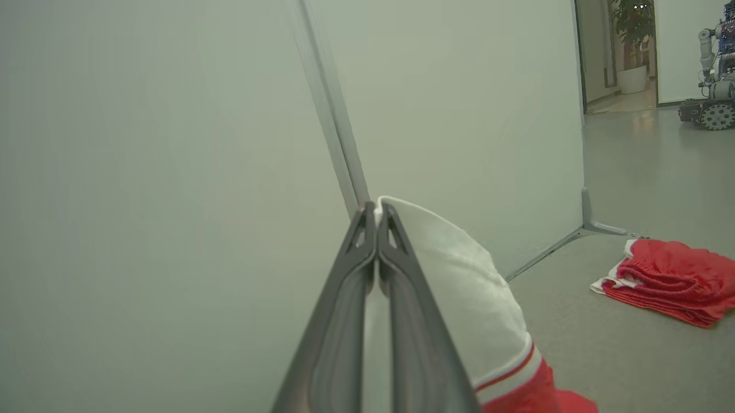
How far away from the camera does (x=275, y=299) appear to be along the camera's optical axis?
23.66 inches

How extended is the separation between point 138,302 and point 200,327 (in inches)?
4.70

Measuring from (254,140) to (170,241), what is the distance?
23.9 cm

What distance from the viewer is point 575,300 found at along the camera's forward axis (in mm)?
423

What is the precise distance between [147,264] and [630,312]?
769 mm

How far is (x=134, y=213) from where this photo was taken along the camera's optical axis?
1.557 feet

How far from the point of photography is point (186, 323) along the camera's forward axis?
531mm

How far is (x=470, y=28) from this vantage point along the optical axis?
749mm

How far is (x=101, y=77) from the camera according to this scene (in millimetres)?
431

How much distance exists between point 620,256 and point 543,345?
28.0 cm

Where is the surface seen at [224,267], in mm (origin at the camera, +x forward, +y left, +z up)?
(549, 277, -140)

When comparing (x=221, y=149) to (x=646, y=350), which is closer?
(x=646, y=350)

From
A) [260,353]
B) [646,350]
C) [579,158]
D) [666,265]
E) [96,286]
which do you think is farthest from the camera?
[579,158]

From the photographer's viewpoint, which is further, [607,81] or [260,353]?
[607,81]

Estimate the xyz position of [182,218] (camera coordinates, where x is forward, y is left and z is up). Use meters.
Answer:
(0.508, 0.334, -0.041)

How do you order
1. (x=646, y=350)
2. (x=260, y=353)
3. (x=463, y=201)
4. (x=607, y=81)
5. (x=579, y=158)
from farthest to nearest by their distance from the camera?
1. (x=607, y=81)
2. (x=579, y=158)
3. (x=463, y=201)
4. (x=260, y=353)
5. (x=646, y=350)

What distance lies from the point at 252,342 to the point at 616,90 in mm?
4610

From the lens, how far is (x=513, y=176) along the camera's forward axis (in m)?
0.90

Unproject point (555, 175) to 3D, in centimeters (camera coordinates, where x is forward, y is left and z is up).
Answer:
(100.6, -69.2, 7.6)

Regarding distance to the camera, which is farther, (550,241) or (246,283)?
(550,241)

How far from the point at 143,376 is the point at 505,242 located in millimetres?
994

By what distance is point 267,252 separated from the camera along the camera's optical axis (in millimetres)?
582

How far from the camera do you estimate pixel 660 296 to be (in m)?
0.36
